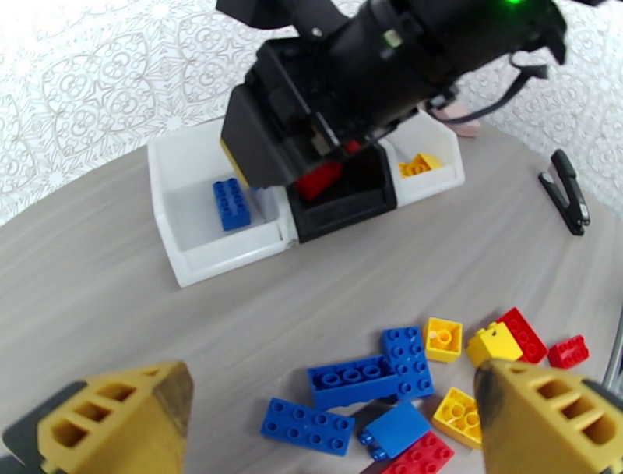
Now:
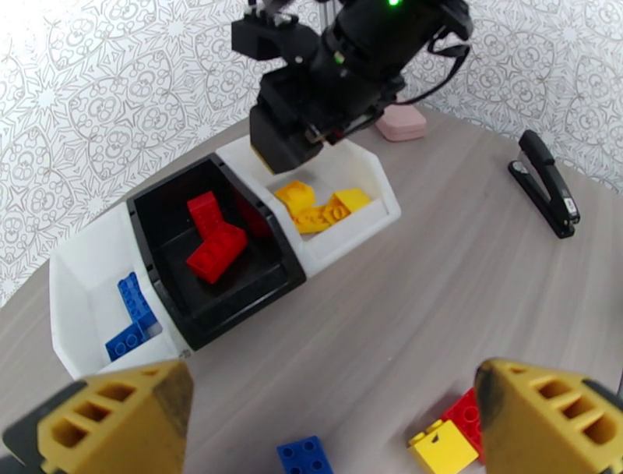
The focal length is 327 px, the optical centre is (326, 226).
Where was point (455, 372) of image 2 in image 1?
[498, 299]
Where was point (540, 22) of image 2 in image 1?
[582, 69]
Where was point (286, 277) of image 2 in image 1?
[384, 200]
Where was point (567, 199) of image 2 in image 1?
[582, 205]
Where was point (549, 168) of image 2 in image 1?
[571, 180]
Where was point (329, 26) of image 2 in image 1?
moved
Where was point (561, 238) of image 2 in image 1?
[573, 235]
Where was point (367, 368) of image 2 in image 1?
[437, 282]
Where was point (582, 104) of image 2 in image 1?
[603, 143]
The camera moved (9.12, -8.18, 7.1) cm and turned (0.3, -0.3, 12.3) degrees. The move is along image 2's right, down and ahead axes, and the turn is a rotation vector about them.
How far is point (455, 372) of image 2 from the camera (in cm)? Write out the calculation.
In image 1: (498, 299)
Lens distortion: too large to triangulate
Depth by eye ≈ 23.3 cm
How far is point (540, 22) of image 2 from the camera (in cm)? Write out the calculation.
In image 1: (582, 69)
Lens distortion: too large to triangulate
Depth by eye ≈ 36.0 cm
